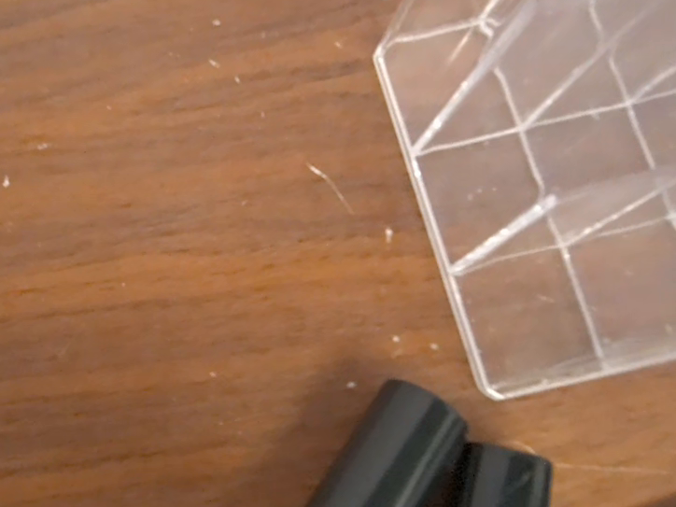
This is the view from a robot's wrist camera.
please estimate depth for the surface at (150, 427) 13.7 cm.
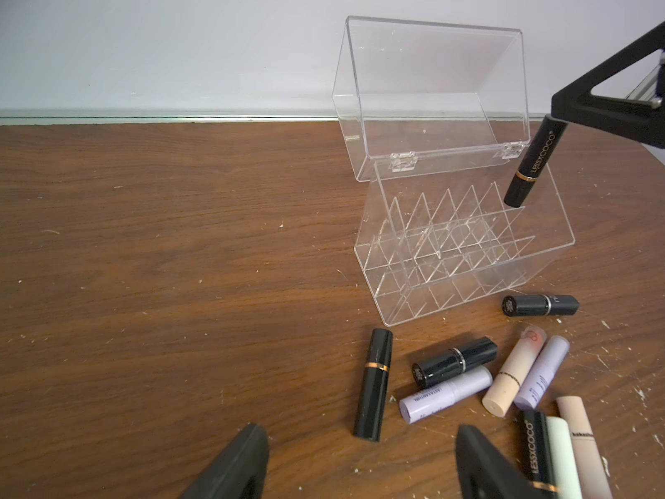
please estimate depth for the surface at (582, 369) 24.4 cm.
